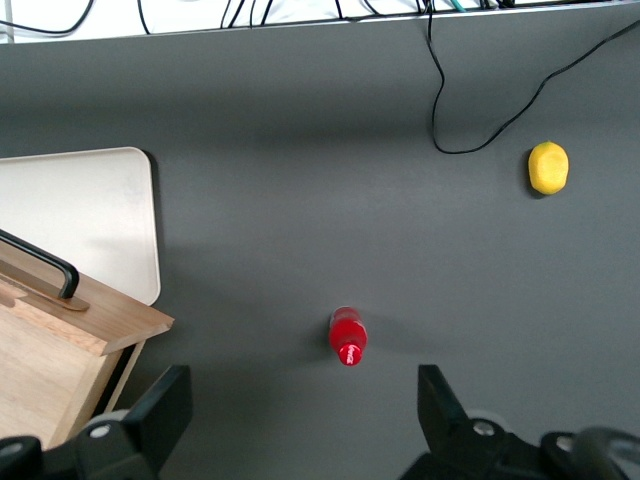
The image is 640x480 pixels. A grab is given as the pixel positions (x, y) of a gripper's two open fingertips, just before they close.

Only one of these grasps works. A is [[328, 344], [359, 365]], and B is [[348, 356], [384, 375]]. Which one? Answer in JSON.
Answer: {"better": "A", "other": "finger_hits_object"}

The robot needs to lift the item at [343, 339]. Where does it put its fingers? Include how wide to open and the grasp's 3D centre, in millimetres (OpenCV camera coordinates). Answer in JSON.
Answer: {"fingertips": [[327, 346], [372, 339]], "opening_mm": 56, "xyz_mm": [30, 126, 475]}

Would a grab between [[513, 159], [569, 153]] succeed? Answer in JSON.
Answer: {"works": true}

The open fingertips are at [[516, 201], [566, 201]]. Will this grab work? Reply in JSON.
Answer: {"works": false, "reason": "misses"}

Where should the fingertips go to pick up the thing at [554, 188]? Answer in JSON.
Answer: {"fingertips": [[538, 142], [545, 197]]}

